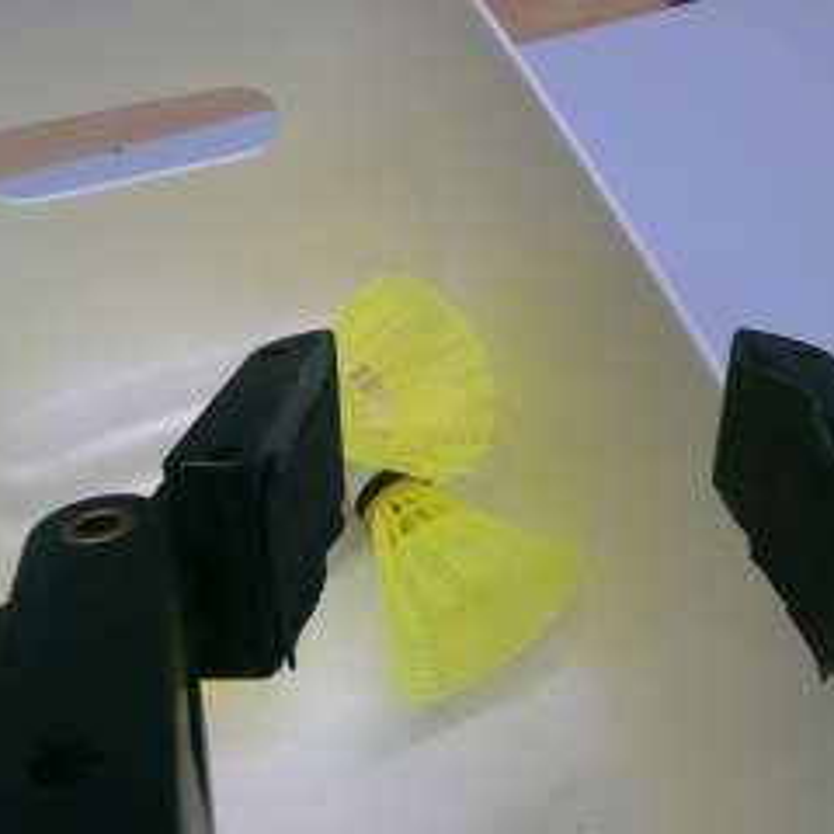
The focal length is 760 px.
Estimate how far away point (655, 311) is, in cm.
15.2
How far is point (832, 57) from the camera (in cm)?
42.5
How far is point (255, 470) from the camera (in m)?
0.076
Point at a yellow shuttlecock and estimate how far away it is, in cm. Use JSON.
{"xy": [411, 356], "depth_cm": 24.4}
